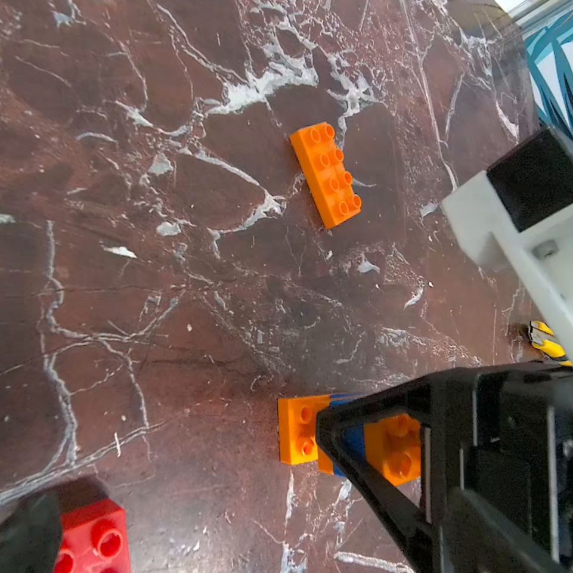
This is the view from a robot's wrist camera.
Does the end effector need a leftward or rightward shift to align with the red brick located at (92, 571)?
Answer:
Left
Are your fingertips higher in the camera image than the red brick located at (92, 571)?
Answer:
Yes
